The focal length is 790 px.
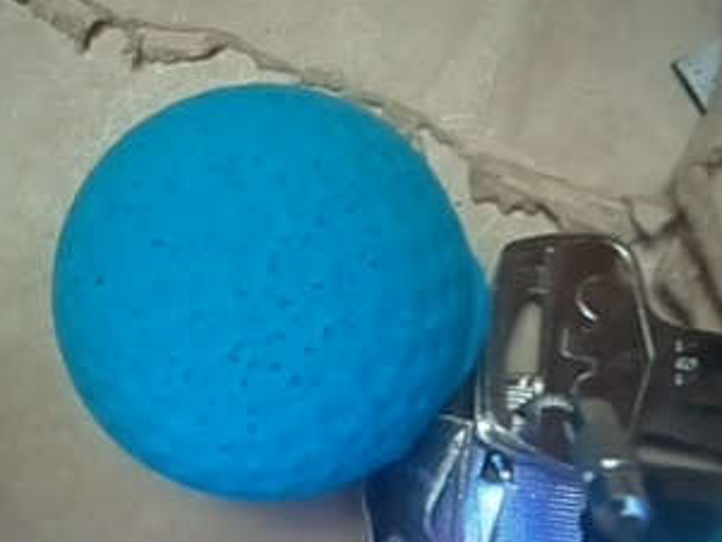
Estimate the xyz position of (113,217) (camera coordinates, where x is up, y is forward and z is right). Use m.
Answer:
(0.005, 0.066, -0.021)

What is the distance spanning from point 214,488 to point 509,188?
5.1 cm

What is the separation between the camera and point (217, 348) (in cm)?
6.2

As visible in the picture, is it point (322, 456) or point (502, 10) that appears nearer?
point (322, 456)

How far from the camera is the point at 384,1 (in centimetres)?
10.2

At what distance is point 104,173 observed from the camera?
0.070 m

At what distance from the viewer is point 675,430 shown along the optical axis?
8.9cm

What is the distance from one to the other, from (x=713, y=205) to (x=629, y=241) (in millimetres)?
10

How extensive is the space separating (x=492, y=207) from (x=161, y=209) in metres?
0.047

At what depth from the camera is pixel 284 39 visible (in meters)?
0.102

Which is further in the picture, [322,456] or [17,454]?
[17,454]

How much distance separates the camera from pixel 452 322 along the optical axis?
70 millimetres

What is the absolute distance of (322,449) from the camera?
0.066m

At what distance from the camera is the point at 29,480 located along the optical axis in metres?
0.095

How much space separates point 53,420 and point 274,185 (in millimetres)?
52

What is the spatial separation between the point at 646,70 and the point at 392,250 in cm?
5.2

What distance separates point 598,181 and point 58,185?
67 millimetres

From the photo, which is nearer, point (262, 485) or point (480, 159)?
point (262, 485)

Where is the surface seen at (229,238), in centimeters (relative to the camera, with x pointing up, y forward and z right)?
(0.3, 6.2, -1.0)

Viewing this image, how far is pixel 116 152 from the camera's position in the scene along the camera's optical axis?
0.071 m

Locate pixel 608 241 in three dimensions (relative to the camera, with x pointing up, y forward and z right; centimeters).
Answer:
(0.4, 9.4, 2.9)
